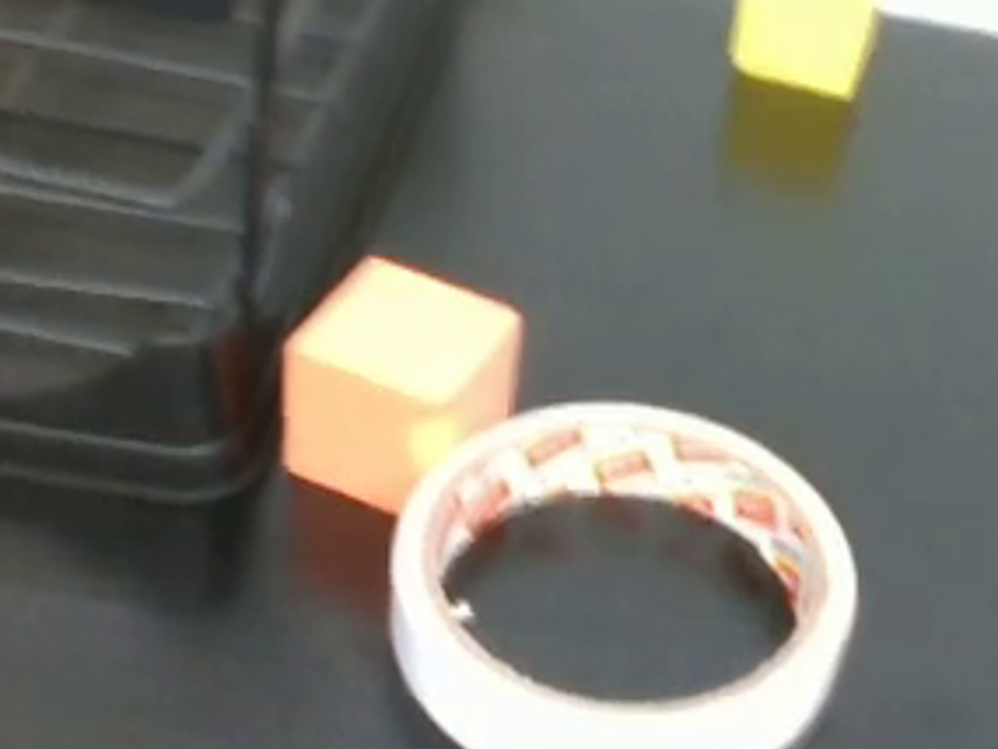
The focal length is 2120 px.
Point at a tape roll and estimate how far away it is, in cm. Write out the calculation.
Location: (698, 743)
Edge pixels: (395, 591), (856, 613)
Size in pixels = √((856 − 395)² + (613 − 591)²) = 462 px
Actual size ≈ 9.4 cm
Depth = focal length × actual size ÷ size in pixels = 2120 × 9.4 ÷ 462 = 43.1 cm
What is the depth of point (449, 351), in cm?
45.1
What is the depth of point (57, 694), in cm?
41.1
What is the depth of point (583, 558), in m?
0.46
